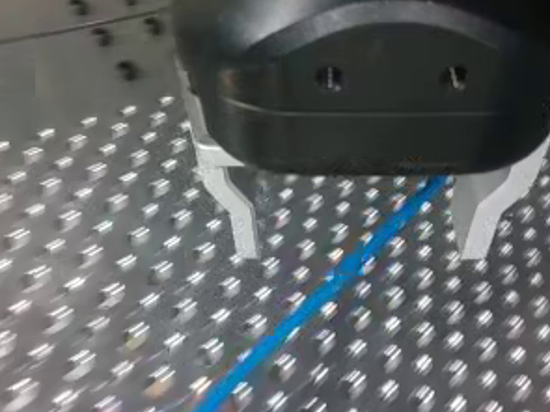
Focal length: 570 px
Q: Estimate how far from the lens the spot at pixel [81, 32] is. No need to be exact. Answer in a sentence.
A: The depth of the spot at pixel [81, 32] is 32 centimetres.
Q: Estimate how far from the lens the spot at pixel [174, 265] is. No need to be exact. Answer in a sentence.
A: The depth of the spot at pixel [174, 265] is 24 centimetres.
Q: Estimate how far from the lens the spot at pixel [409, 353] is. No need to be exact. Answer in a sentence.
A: The depth of the spot at pixel [409, 353] is 23 centimetres.
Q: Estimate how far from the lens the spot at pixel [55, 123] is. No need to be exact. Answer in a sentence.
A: The depth of the spot at pixel [55, 123] is 28 centimetres.
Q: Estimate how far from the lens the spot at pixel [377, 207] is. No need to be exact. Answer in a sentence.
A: The depth of the spot at pixel [377, 207] is 28 centimetres.
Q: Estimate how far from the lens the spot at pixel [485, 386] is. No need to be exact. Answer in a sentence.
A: The depth of the spot at pixel [485, 386] is 22 centimetres.
